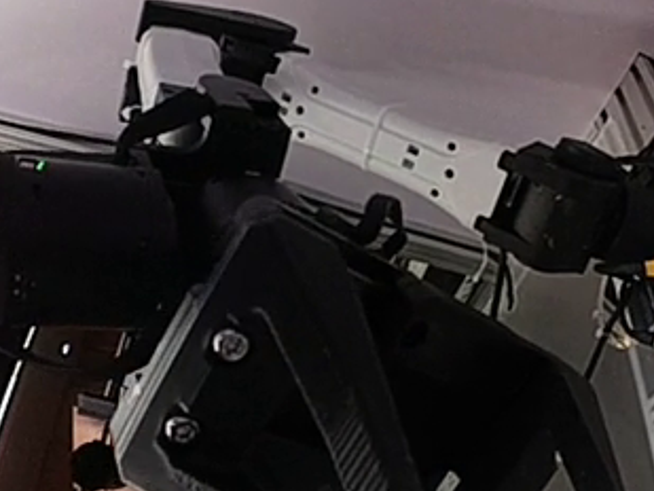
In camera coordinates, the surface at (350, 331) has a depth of 128 mm.
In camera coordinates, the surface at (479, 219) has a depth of 466 mm.
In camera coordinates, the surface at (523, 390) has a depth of 194 mm.
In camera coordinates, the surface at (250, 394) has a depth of 144 mm.
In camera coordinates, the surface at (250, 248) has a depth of 139 mm.
